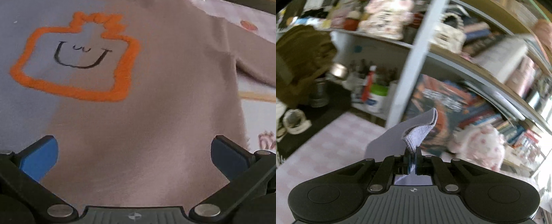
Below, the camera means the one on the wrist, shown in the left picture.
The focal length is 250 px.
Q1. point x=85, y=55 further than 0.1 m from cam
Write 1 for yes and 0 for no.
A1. 1

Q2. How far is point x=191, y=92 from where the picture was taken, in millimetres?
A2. 260 mm.

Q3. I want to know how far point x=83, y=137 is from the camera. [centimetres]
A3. 20.7 cm.

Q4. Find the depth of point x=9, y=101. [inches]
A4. 8.7 in.

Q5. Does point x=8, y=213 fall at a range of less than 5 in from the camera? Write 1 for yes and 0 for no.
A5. 1

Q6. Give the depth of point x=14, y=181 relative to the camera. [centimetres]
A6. 7.0 cm.

